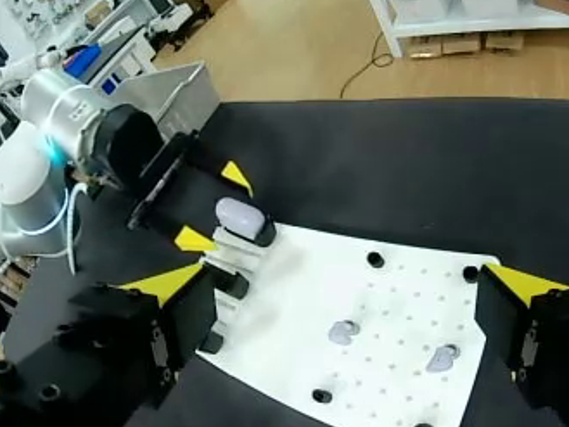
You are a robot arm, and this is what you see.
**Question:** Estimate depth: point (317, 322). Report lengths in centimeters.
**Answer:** 29.6 cm

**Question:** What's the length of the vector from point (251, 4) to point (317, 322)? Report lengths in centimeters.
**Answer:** 356.0 cm

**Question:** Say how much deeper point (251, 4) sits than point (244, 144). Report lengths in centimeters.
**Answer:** 264.5 cm

